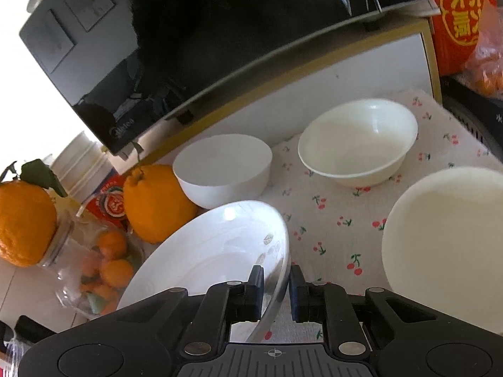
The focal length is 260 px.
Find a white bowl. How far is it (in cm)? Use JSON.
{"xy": [224, 173], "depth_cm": 28.5}
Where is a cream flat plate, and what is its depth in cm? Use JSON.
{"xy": [465, 247], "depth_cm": 15.5}
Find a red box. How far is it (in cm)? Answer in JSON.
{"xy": [458, 18], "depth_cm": 31.3}
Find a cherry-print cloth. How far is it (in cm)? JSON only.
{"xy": [331, 226], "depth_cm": 22.9}
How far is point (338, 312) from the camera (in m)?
0.073
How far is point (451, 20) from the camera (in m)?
0.320
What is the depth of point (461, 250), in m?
0.156
